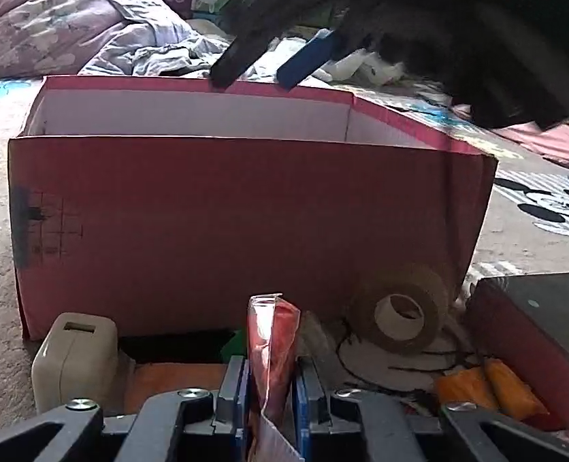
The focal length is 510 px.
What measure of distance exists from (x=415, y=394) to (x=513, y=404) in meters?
0.051

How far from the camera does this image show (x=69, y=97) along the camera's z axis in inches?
14.52

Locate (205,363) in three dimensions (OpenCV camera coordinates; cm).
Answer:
(-3.9, 6.5, 24.5)

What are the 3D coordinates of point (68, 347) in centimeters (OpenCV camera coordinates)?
(-8.3, 4.4, 18.0)

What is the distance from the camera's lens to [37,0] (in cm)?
100.8

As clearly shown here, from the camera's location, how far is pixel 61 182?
20.9cm

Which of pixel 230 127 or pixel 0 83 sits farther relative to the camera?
pixel 0 83

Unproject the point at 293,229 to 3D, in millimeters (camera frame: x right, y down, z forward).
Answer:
(4, -1, 261)

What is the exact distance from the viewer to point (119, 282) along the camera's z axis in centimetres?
23.8

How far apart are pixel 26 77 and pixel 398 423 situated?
115.9cm

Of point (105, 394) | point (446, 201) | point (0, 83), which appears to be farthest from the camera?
point (0, 83)

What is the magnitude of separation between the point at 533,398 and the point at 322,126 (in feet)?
1.011

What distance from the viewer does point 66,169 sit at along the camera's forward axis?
20.7cm

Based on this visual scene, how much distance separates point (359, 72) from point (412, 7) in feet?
4.382

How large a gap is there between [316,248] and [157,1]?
1.177 meters

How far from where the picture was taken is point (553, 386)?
0.806 ft

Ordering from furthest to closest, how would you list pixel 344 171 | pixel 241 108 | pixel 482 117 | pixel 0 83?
pixel 0 83, pixel 241 108, pixel 344 171, pixel 482 117

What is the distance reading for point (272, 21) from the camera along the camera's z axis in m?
0.244

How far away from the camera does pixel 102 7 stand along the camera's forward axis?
1103mm

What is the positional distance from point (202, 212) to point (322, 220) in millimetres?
64

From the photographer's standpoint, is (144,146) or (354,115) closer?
(144,146)

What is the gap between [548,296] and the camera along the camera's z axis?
0.993ft

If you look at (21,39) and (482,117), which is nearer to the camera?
(482,117)
